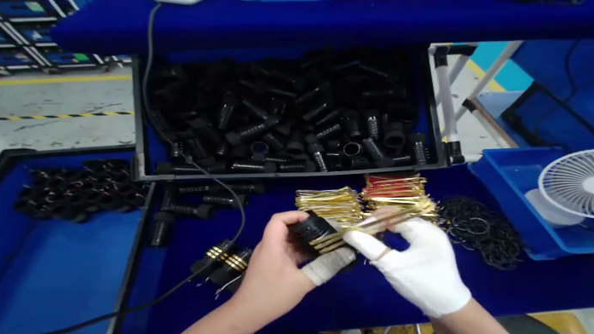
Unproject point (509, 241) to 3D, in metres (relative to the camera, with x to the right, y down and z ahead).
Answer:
(0.402, 0.188, 0.486)

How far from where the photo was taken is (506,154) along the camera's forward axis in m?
0.568

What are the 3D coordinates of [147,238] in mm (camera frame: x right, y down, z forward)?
(-305, 195, 543)

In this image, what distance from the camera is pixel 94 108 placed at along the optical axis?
2575 millimetres

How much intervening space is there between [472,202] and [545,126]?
33.6cm

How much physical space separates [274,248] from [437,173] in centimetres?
61.9

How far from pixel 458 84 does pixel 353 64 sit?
264.0 cm

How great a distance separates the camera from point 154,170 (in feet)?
1.800

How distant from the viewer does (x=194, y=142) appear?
1.892 ft

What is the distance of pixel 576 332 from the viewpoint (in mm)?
1190

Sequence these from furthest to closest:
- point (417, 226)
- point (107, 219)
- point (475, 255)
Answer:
point (107, 219) > point (475, 255) > point (417, 226)

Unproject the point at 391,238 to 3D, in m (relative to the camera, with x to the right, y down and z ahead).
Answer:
(0.091, 0.092, 0.250)

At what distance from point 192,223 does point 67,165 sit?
497 mm

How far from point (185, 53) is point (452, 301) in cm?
69.3

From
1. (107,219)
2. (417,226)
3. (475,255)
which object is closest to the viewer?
(417,226)

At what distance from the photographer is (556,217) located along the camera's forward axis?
20.71 inches

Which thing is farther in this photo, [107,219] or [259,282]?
[107,219]

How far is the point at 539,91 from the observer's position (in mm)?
666

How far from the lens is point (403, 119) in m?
0.589

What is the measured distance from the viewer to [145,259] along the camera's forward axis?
53.1cm

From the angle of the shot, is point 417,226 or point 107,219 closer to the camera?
point 417,226

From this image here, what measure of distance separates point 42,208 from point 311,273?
2.595 ft
